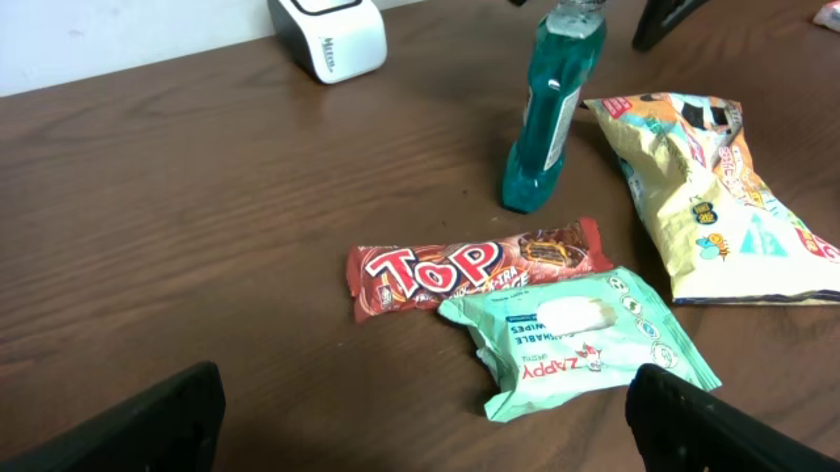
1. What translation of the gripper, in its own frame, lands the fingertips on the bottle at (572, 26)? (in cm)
The hand-frame displacement from the fingertips to the bottle at (572, 26) is 8.3 cm right, 7.4 cm up and 18.8 cm forward.
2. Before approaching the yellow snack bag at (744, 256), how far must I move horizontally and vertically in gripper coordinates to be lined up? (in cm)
The sideways and vertical offset from the gripper's axis to the yellow snack bag at (744, 256) is 18.6 cm right and 4.5 cm down.
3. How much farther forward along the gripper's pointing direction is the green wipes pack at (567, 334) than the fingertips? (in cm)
10.2 cm along the approach axis.
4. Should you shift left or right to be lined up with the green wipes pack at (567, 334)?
Should be right.
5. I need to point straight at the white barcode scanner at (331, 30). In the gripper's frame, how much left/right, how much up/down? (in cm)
The gripper should go 8.9 cm left and 7.1 cm up.
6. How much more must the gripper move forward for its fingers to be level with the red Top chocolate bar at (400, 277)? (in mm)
148 mm along the approach axis.
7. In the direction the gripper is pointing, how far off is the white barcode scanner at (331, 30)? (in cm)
About 38.7 cm.
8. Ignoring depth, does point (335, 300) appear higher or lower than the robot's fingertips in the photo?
In the photo, point (335, 300) appears higher than the robot's fingertips.
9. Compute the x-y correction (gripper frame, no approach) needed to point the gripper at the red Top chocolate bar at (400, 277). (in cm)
The in-plane displacement from the gripper axis to the red Top chocolate bar at (400, 277) amounts to 1.2 cm left and 6.2 cm down.
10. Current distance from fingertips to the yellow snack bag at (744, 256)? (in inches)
9.4 in away.
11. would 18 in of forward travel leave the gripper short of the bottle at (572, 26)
No
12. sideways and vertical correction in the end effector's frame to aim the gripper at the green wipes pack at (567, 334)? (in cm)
The sideways and vertical offset from the gripper's axis to the green wipes pack at (567, 334) is 7.5 cm right and 6.8 cm down.
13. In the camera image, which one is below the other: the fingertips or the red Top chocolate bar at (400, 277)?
In the camera image, the fingertips are below the red Top chocolate bar at (400, 277).
